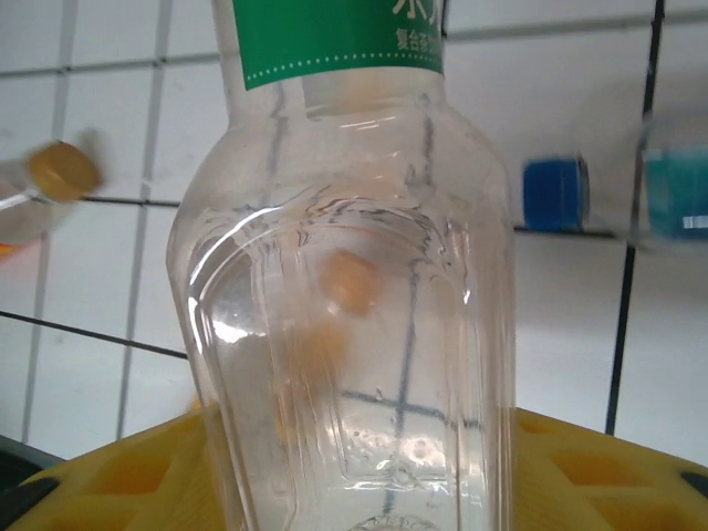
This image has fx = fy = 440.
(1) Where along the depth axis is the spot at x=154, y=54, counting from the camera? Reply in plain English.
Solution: Its depth is about 12.1 inches.
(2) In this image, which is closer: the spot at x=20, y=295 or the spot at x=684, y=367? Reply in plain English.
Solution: The closer one is the spot at x=684, y=367.
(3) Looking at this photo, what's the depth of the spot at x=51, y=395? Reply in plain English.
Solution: Its depth is about 13.2 inches.
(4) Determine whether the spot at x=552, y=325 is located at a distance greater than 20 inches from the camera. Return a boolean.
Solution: False
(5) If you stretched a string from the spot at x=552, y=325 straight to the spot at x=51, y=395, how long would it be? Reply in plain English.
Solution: Estimated: 14.2 inches.
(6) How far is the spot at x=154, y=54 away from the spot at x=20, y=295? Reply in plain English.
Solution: I'd say 8.7 inches.
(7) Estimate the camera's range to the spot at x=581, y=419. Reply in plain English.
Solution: Roughly 8.0 inches from the viewpoint.
